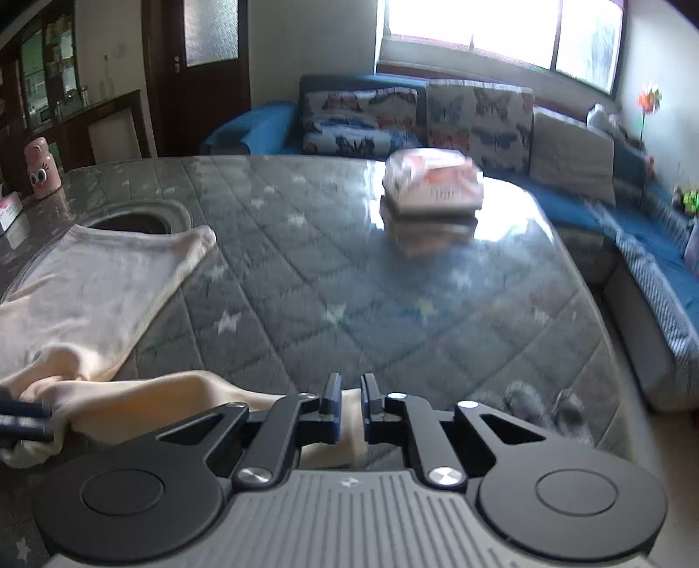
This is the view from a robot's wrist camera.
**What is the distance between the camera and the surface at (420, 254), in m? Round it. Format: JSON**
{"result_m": 0.32}

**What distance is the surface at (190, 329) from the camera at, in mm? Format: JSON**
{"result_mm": 242}

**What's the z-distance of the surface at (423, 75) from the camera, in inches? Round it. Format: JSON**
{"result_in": 65}

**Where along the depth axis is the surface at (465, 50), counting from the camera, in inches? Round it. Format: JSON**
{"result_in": 67}

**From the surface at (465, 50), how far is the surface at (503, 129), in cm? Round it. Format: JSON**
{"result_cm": 94}

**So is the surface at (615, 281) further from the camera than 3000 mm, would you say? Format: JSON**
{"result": false}

